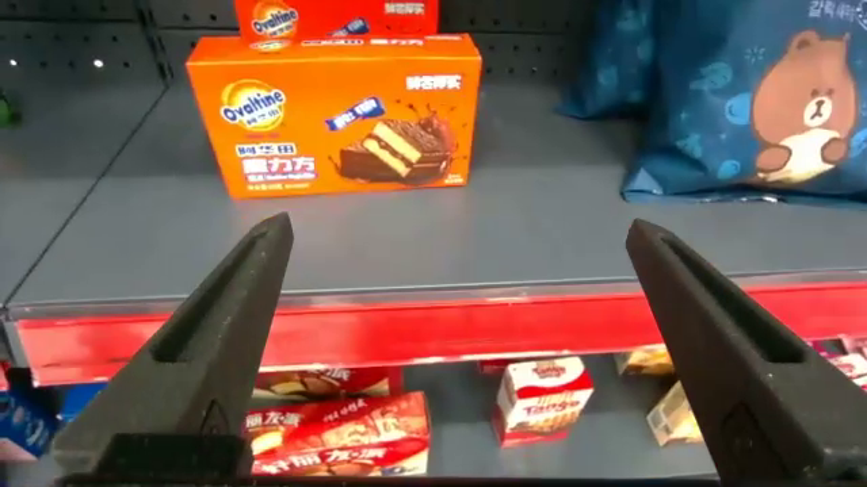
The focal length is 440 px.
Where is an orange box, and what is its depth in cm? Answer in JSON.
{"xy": [332, 115], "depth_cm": 28.8}
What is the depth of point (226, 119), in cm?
27.8
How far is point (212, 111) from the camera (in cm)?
27.3
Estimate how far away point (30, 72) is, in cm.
43.3
